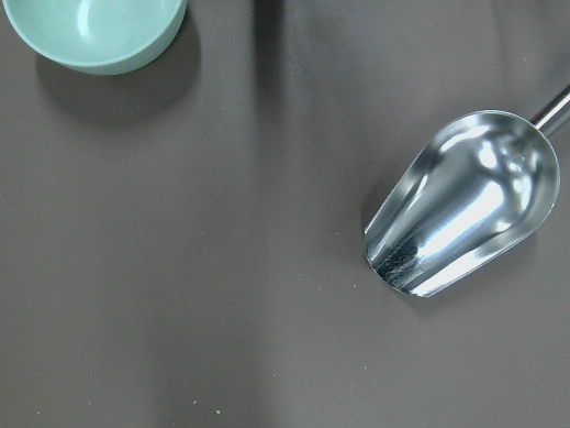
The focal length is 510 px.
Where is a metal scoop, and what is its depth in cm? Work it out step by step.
Location: (479, 189)
Edges: (481, 111), (548, 213)
Size in the image = √((548 - 481)² + (213 - 111)²) = 122 px
True size ≈ 8.7 cm
Depth = focal length · true size / size in the image = 510 · 8.7 / 122 = 36.4 cm
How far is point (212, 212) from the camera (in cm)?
40.1
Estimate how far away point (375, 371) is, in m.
0.388
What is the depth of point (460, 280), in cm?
39.1
